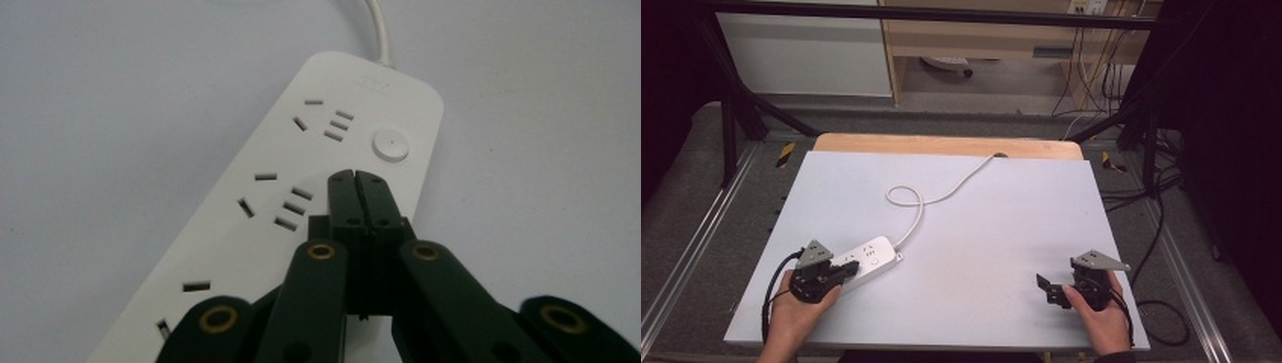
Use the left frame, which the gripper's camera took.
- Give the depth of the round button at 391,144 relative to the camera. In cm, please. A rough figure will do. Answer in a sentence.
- From where the picture was taken, the round button at 391,144 is about 13 centimetres away.
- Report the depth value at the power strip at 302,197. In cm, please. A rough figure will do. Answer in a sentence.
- The z-distance from the camera to the power strip at 302,197 is 11 centimetres.
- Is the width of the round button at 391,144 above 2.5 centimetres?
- no
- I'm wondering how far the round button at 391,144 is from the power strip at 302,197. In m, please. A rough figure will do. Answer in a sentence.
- The round button at 391,144 lies at a distance from the power strip at 302,197 of about 0.04 metres.
